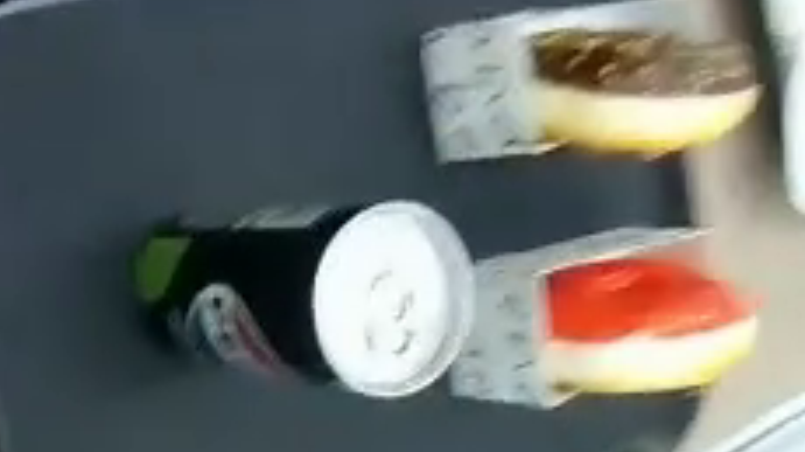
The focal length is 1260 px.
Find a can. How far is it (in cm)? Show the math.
Location: (355, 299)
Endpoints: (306, 211), (306, 376)
Span in pixels = 376 - 211 = 165 px
Actual span ~ 4.5 cm
Distance from the camera = focal length * actual span / span in pixels = 1260 * 4.5 / 165 = 34.4 cm
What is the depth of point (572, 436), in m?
0.555
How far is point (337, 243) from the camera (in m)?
0.327
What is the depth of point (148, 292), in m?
0.404
